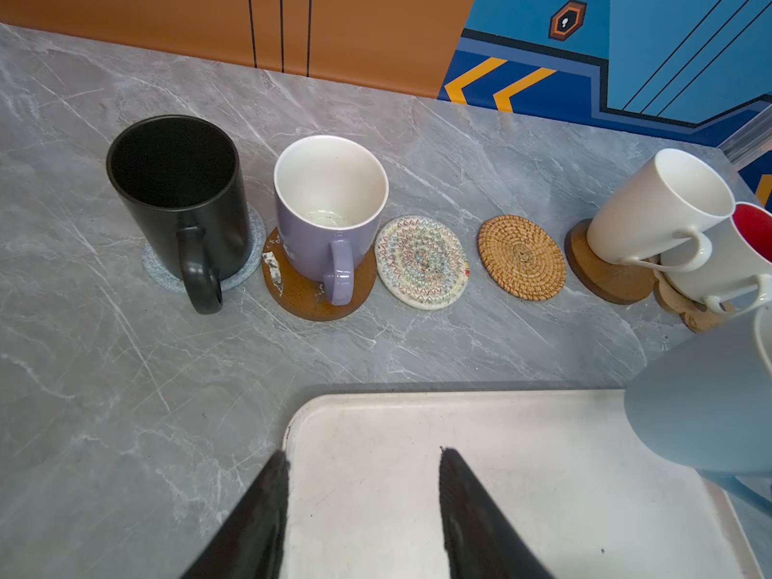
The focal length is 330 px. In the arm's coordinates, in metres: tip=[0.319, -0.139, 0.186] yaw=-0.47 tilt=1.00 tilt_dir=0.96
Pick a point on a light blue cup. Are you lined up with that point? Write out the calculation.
Light blue cup: at (735, 392)
Where the gripper would land if lowered vertically: (313, 478)
Gap right in the picture ≈ 0.210 m
Gap up in the picture ≈ 0.035 m
Picture right, in the arm's axes = (cos(yaw), sin(yaw)) = (cos(-0.47), sin(-0.47)) = (0.892, -0.453)
Picture up, in the arm's axes = (-sin(yaw), cos(yaw)) = (0.453, 0.892)
Move = gap right × picture right + gap up × picture up = 0.210 × (0.892, -0.453) + 0.035 × (0.453, 0.892) = (0.203, -0.064) m
Goal = tip + move = (0.319, -0.139) + (0.203, -0.064) = (0.522, -0.203) m
Distance to move = √(0.203² + (-0.064)²) = 0.213 m
Lined up (within 0.02 m)? 0.213 ≥ 0.02, so no
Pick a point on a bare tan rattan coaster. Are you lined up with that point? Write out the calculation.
Bare tan rattan coaster: at (520, 256)
Where the gripper would land if lowered vertically: (313, 478)
Gap right in the picture ≈ 0.221 m
Gap up in the picture ≈ 0.206 m
Picture right, in the arm's axes = (cos(yaw), sin(yaw)) = (cos(-0.47), sin(-0.47)) = (0.892, -0.453)
Picture up, in the arm's axes = (-sin(yaw), cos(yaw)) = (0.453, 0.892)
Move = gap right × picture right + gap up × picture up = 0.221 × (0.892, -0.453) + 0.206 × (0.453, 0.892) = (0.290, 0.084) m
Goal = tip + move = (0.319, -0.139) + (0.290, 0.084) = (0.609, -0.055) m
Distance to move = √(0.290² + 0.084²) = 0.302 m
Lined up (within 0.02 m)? 0.302 ≥ 0.02, so no
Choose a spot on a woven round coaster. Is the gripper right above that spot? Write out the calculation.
Woven round coaster: at (421, 261)
Where the gripper would land if lowered vertically: (313, 478)
Gap right in the picture ≈ 0.099 m
Gap up in the picture ≈ 0.185 m
Picture right, in the arm's axes = (cos(yaw), sin(yaw)) = (cos(-0.47), sin(-0.47)) = (0.892, -0.453)
Picture up, in the arm's axes = (-sin(yaw), cos(yaw)) = (0.453, 0.892)
Move = gap right × picture right + gap up × picture up = 0.099 × (0.892, -0.453) + 0.185 × (0.453, 0.892) = (0.172, 0.120) m
Goal = tip + move = (0.319, -0.139) + (0.172, 0.120) = (0.491, -0.019) m
Distance to move = √(0.172² + 0.120²) = 0.210 m
Lined up (within 0.02 m)? 0.210 ≥ 0.02, so no
